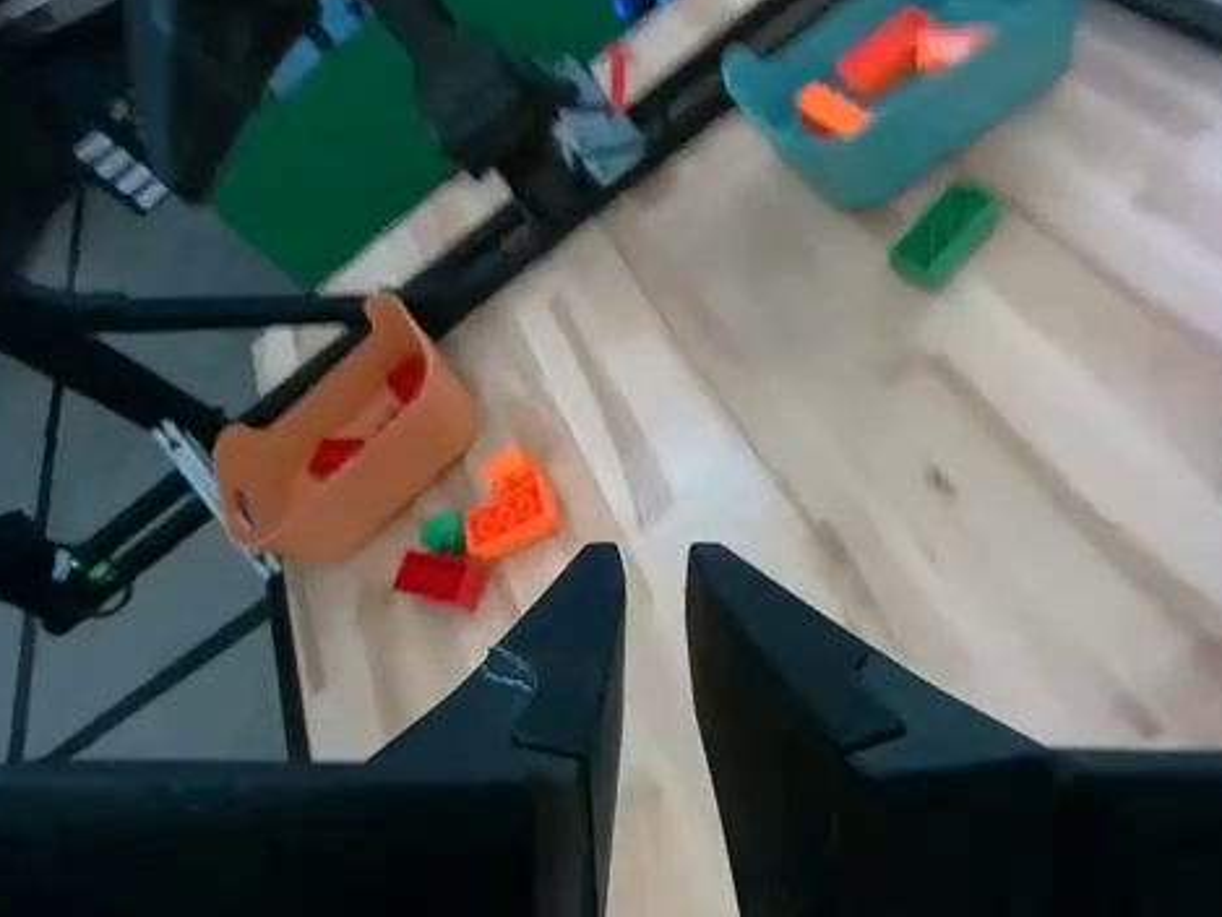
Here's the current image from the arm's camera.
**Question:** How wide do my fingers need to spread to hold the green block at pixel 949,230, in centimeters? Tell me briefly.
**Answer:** For the green block at pixel 949,230, the width is 4cm.

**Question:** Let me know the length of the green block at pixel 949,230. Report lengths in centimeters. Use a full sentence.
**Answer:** In the real world, the longest dimension of the green block at pixel 949,230 is about 7cm.

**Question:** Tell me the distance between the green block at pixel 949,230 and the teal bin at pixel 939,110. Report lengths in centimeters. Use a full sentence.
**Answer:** Going straight from the green block at pixel 949,230 to the teal bin at pixel 939,110 covers 8cm.

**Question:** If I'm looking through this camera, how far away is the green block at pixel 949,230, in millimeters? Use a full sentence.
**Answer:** Looking through the camera, the green block at pixel 949,230 is about 500mm away.

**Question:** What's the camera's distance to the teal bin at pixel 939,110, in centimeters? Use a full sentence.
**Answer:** Seen from the camera, the teal bin at pixel 939,110 lies at a depth of 51cm.

